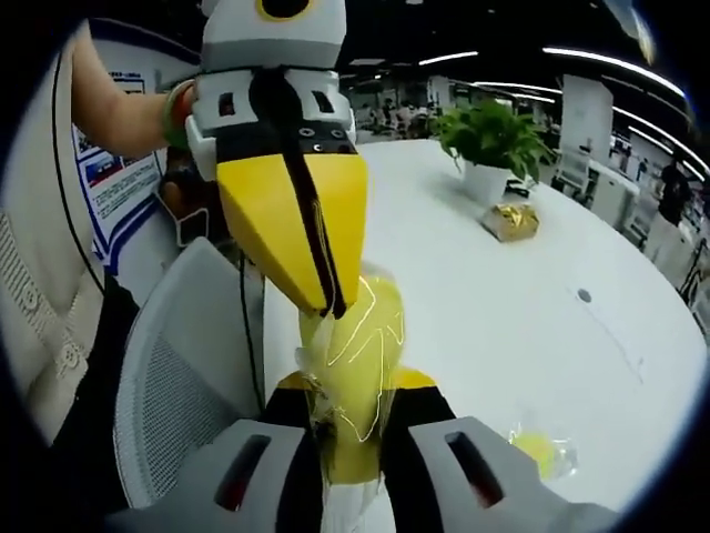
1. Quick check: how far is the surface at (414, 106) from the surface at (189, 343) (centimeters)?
608.8
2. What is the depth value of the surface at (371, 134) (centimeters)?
494.5
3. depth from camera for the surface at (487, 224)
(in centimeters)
52.1
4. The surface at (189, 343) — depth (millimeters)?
223
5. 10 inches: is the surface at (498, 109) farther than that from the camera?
yes
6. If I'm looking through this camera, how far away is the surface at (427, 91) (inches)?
171.0
